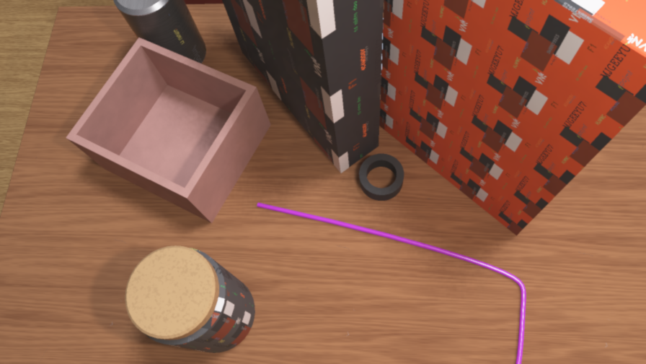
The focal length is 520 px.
The image puts the bin at x=174, y=128 at a depth of 62 cm.
The distance separating the spot at x=243, y=273 and the jar at x=189, y=300 is roughly 15 cm.
The spot at x=243, y=273 lies at roughly 55 cm from the camera.
